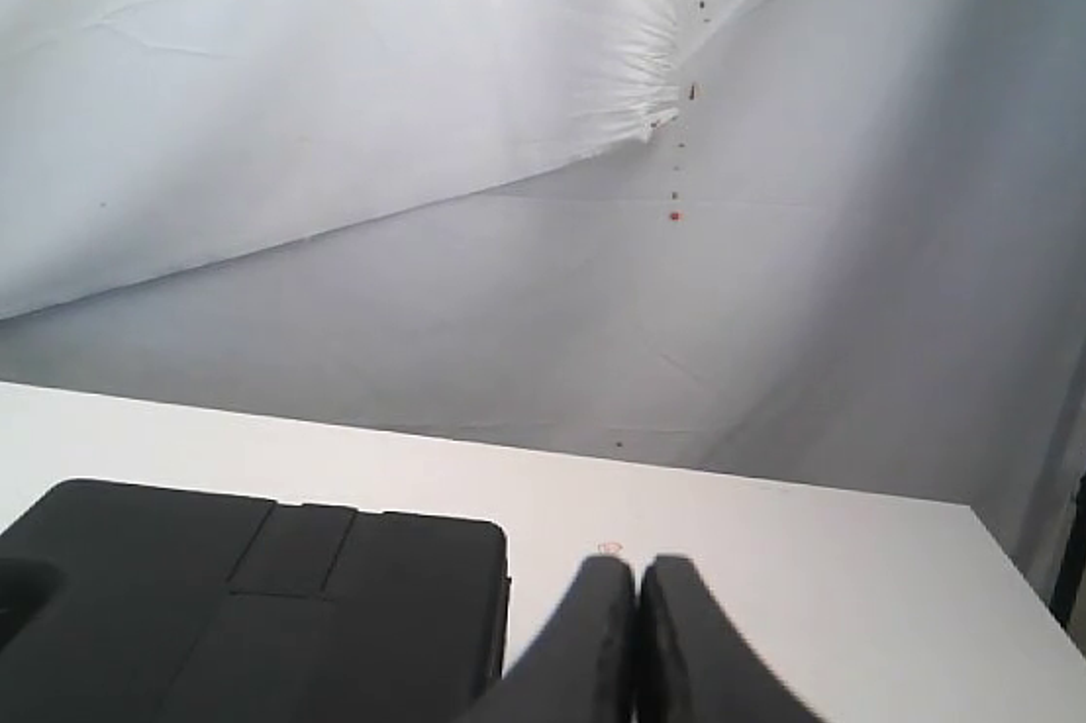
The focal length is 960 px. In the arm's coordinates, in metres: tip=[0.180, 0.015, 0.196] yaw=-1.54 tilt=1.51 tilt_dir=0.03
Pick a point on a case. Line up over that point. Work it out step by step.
Case: at (234, 661)
Going straight down, the gripper lands: below the image
Gap right in the image ≈ -0.122 m
Gap up in the image ≈ 0.200 m
Image right, in the arm's axes = (cos(yaw), sin(yaw)) = (cos(-1.54), sin(-1.54)) = (0.031, -1.000)
Image up, in the arm's axes = (-sin(yaw), cos(yaw)) = (1.000, 0.031)
Move = gap right · image right + gap up · image up = -0.122 · (0.031, -1.000) + 0.200 · (1.000, 0.031) = (0.196, 0.128) m
Goal = tip + move = (0.180, 0.015) + (0.196, 0.128) = (0.376, 0.143) m
Distance to move = √(0.196² + 0.128²) = 0.234 m
Already lined up (within 0.02 m)? 0.234 ≥ 0.02, so no
